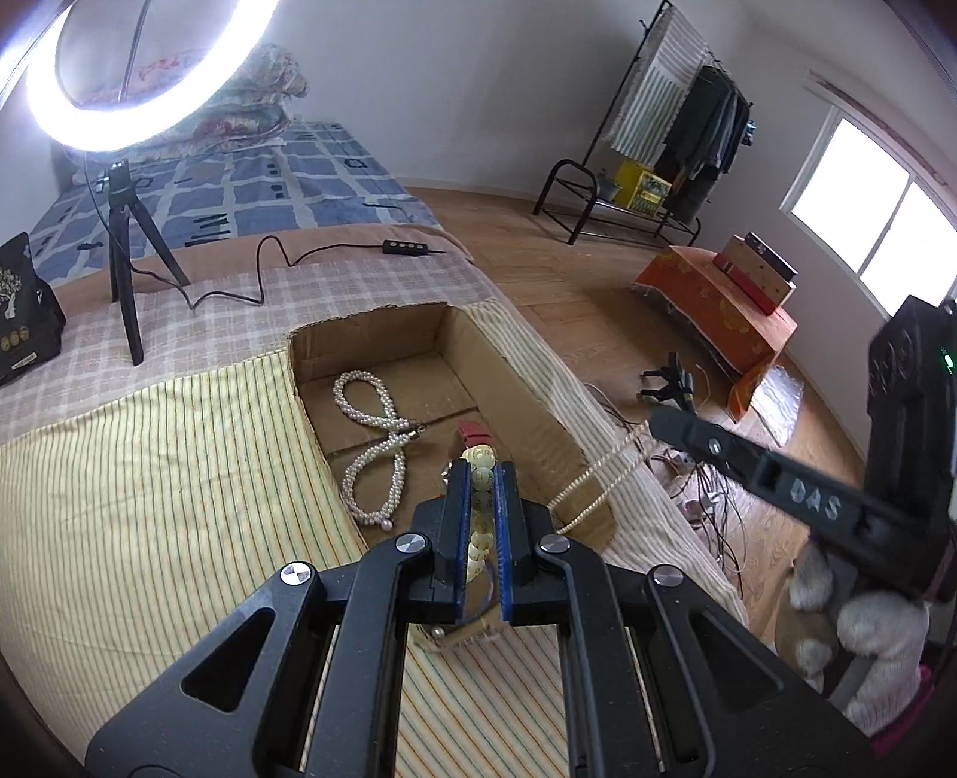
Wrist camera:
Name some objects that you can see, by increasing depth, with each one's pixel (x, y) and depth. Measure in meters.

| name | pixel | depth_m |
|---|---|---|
| white pearl necklace | [401, 431] | 0.298 |
| cardboard box | [438, 369] | 0.367 |
| black inline cable controller | [389, 246] | 0.508 |
| cardboard box | [786, 272] | 1.266 |
| cardboard box | [736, 253] | 1.397 |

